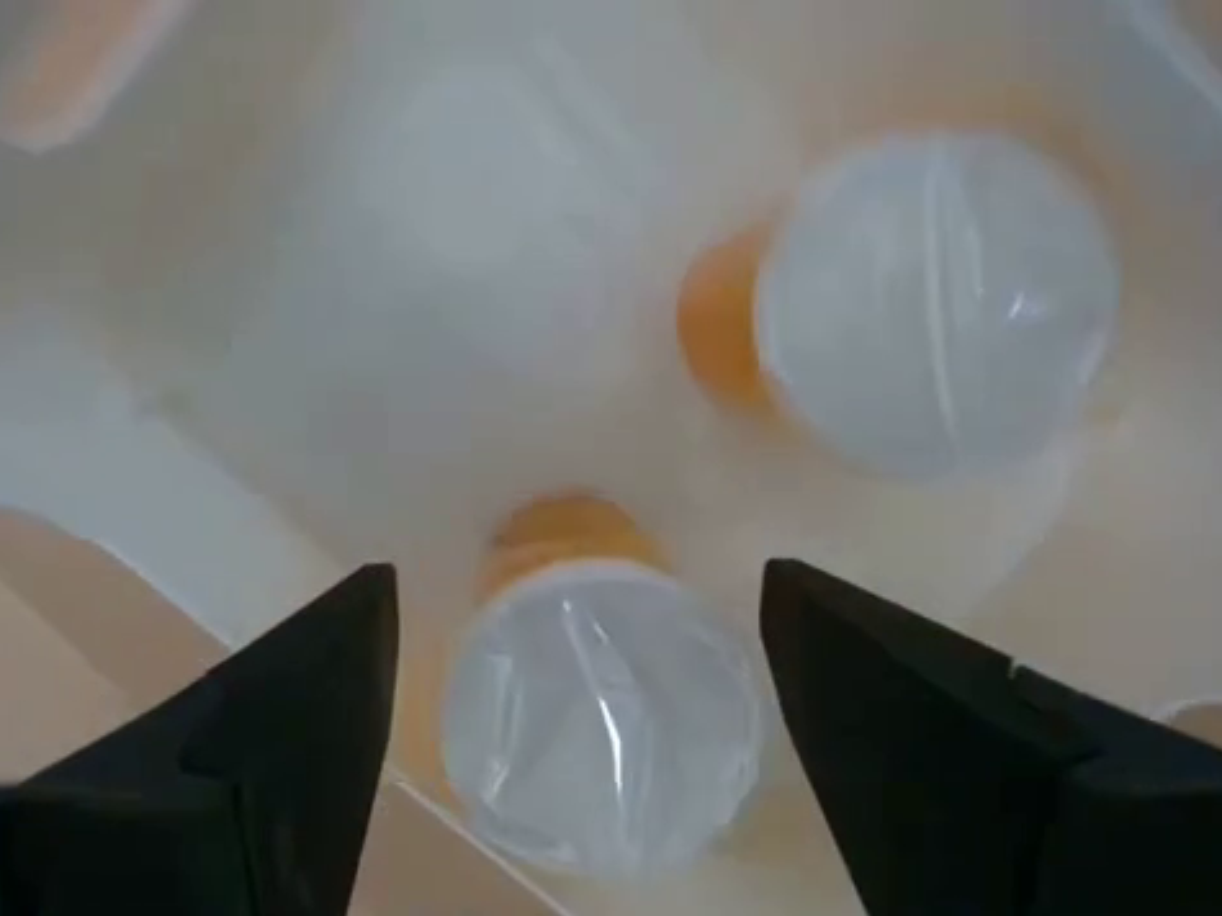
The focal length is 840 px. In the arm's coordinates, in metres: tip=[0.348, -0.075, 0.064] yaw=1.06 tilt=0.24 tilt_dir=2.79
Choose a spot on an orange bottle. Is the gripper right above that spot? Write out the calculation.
Orange bottle: at (595, 696)
Where the gripper would land: (590, 603)
Offset right in the picture ≈ 0.002 m
Offset up in the picture ≈ -0.013 m
Picture right, in the arm's axes = (cos(yaw), sin(yaw)) = (cos(1.06), sin(1.06)) = (0.489, 0.872)
Picture up, in the arm's axes = (-sin(yaw), cos(yaw)) = (-0.872, 0.489)
Move = offset right × picture right + offset up × picture up = 0.002 × (0.489, 0.872) + (-0.013) × (-0.872, 0.489) = (0.012, -0.005) m
Target = tip + move = (0.348, -0.075) + (0.012, -0.005) = (0.360, -0.080) m
Length of the move = √(0.012² + (-0.005)²) = 0.013 m
Lined up (within 0.02 m)? 0.013 < 0.02, so yes
